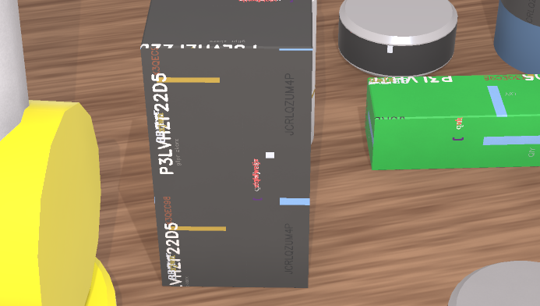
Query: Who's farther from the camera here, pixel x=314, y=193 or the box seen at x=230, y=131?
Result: pixel x=314, y=193
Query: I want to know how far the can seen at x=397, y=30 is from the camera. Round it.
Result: 77 cm
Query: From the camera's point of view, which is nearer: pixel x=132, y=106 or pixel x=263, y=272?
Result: pixel x=263, y=272
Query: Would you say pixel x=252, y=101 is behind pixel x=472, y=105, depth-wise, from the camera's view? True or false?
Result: false
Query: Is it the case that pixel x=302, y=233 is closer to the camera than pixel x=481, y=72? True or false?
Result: true
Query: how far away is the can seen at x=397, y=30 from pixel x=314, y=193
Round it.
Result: 15 cm
